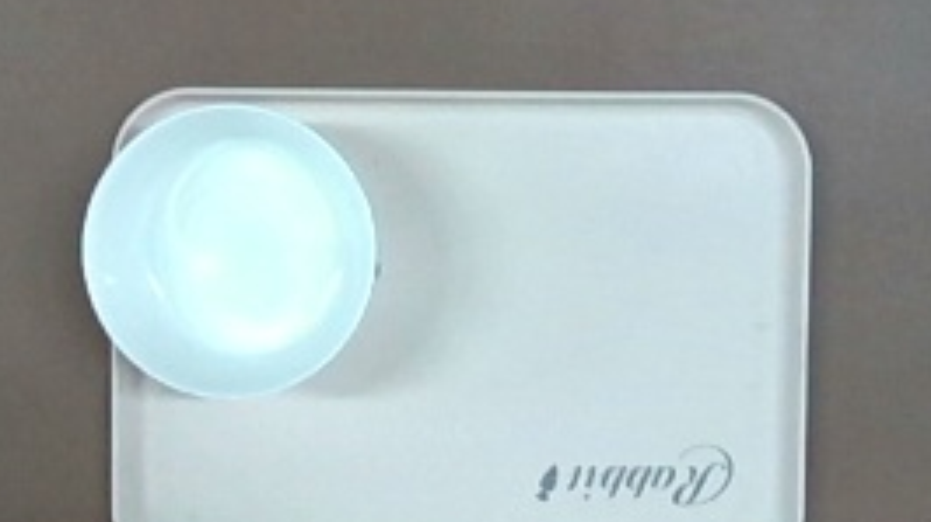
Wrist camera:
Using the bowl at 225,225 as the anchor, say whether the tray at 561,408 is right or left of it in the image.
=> right
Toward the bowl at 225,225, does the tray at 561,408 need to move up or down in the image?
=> up
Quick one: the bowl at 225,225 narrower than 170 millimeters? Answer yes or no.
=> yes
